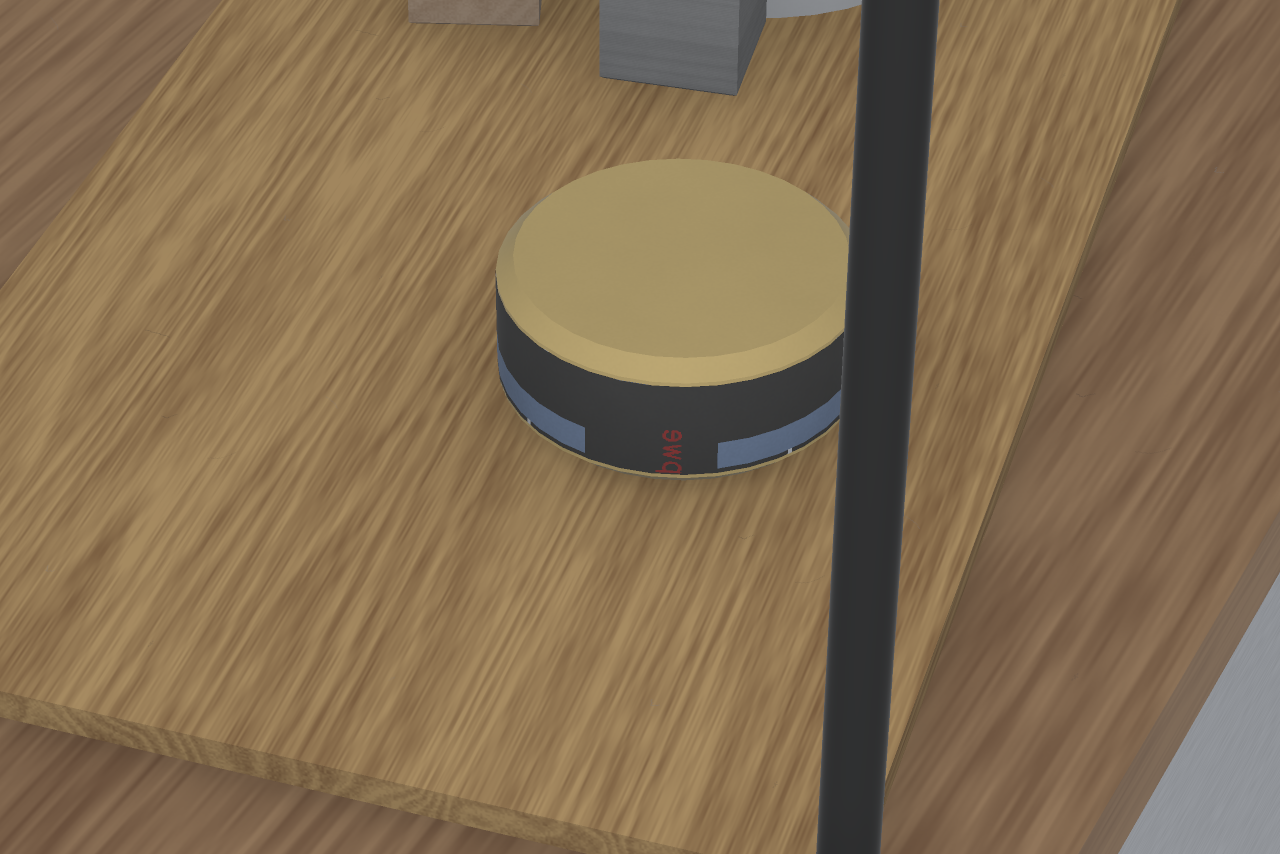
Question: How far off is the can at (674, 318) from whoever took this picture?
Answer: 79.4 cm

Question: Where along the depth axis is the surface at (501, 143), counting from the camera?
Answer: 90.9 cm

Question: Please give distance of the can at (674, 318) from the surface at (501, 143).
Answer: 13.2 cm

Question: Estimate depth: the surface at (375, 759).
Answer: 73.4 cm

Question: Tell me the distance from the camera to the surface at (320, 665).
Answer: 75.7 cm

Question: Can you estimate how far the surface at (375, 759) is from the surface at (629, 158)?
Answer: 22.4 cm

Question: Distance between the surface at (783, 433) and the surface at (841, 313) please
Answer: 3.0 cm

Question: Please tell me the depth of the surface at (783, 433) as seen from the camera.
Answer: 80.0 cm

